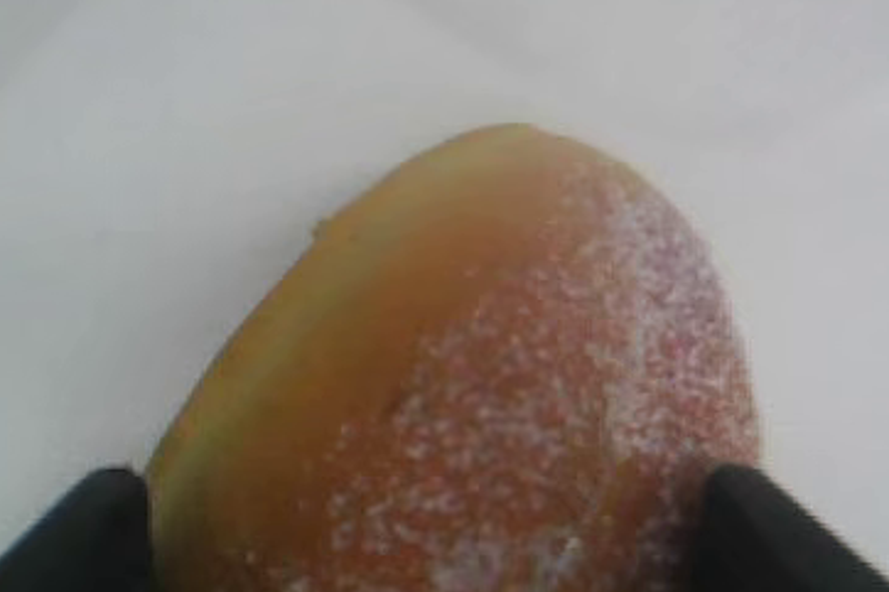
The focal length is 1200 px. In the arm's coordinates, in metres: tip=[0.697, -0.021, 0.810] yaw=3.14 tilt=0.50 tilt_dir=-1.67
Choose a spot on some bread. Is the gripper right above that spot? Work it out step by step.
Bread: pixel (472, 475)
Going straight down, the gripper lands at: (425, 559)
Gap right in the image: about 0.003 m
Gap up in the image: about 0.009 m
Image right, in the arm's axes = (cos(yaw), sin(yaw)) = (cos(3.14), sin(3.14)) = (-1.000, 0.002)
Image up, in the arm's axes = (-sin(yaw), cos(yaw)) = (-0.002, -1.000)
Move = gap right * image right + gap up * image up = 0.003 * (-1.000, 0.002) + 0.009 * (-0.002, -1.000) = (-0.003, -0.009) m
Goal = tip + move = (0.697, -0.021) + (-0.003, -0.009) = (0.694, -0.030) m
Length of the move = sqrt((-0.003)^2 + (-0.009)^2) = 0.009 m
Lined up (within 0.02 m)? 0.009 < 0.02, so yes
